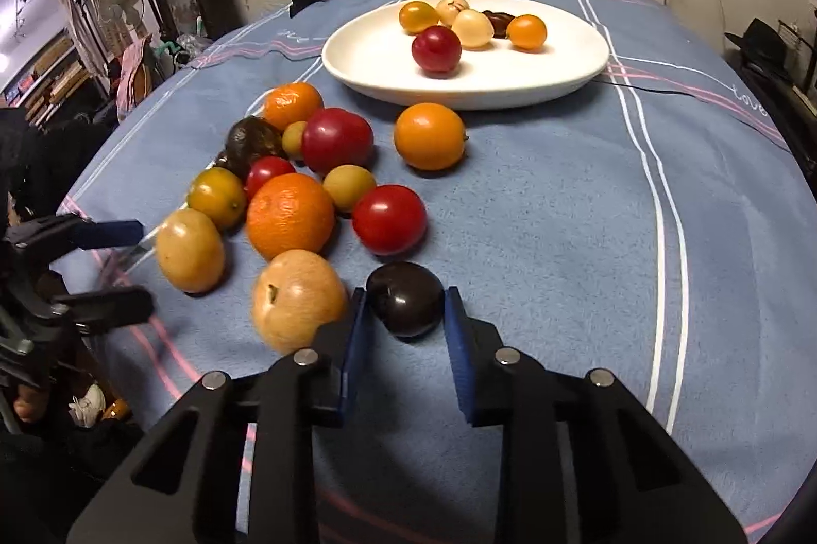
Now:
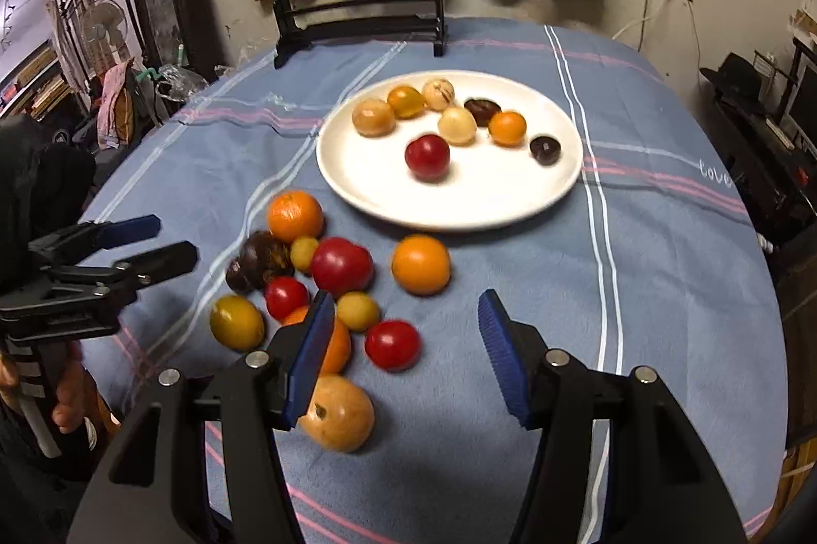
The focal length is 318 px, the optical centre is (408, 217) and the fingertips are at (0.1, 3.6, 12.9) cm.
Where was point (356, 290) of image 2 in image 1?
[350, 163]
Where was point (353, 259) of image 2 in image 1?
[348, 127]
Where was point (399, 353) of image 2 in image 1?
[395, 225]
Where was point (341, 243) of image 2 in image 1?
[336, 114]
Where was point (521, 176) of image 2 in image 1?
[544, 72]
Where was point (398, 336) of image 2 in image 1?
[395, 203]
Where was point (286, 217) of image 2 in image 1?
[281, 104]
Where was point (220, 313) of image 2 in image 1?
[198, 188]
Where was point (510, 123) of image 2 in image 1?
[530, 25]
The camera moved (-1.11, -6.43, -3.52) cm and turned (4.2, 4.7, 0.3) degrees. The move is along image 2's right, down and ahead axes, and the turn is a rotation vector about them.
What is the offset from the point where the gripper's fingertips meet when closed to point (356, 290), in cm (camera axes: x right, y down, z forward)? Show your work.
Match in image 1: (350, 163)
Lens distortion: small
Without the rotation = (350, 163) rotated by (-4.2, -4.7, -0.3) degrees = (323, 186)
Shift in y = 186 − 290 = -104 px
Pixels from centre = 186 − 217 = -31 px
Depth = (focal length × move down − pixels from centre × move ahead) ÷ shift = (318 × (-6.43) − (-31) × (-3.52)) ÷ (-104) = (-2044.74 − 109.12) ÷ (-104) = -2153.86 ÷ (-104) = 20.7 cm
Right of the camera ≈ -3.5 cm
Down from the camera ≈ 4.9 cm
From the fingertips = (right, down, depth) − fingertips = (-3.5, 4.9, 20.7) − (0.1, 3.6, 12.9) = (-3.6, 1.3, 7.8) cm
Is that point where the fingertips would close? no
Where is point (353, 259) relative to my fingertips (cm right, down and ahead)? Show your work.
Match in image 1: (348, 127)
Lens distortion: small
Without the rotation = (348, 127) rotated by (-4.2, -4.7, -0.3) degrees = (321, 151)
Shift in y = 151 − 259 = -108 px
Pixels from centre = 151 − 217 = -66 px
Depth = (focal length × move down − pixels from centre × move ahead) ÷ shift = (318 × (-6.43) − (-66) × (-3.52)) ÷ (-108) = (-2044.74 − 232.32) ÷ (-108) = -2277.06 ÷ (-108) = 21.1 cm
Right of the camera = (x − centre x) × depth ÷ focal length = (353 − 408) × 21.1 ÷ 318 = -3.6 cm
Down from the camera = (y − centre y) × depth ÷ focal length = (259 − 217) × 21.1 ÷ 318 = 2.8 cm
From the fingertips = (right, down, depth) − fingertips = (-3.6, 2.8, 21.1) − (0.1, 3.6, 12.9) = (-3.7, -0.8, 8.2) cm
Is that point where the fingertips would close? no
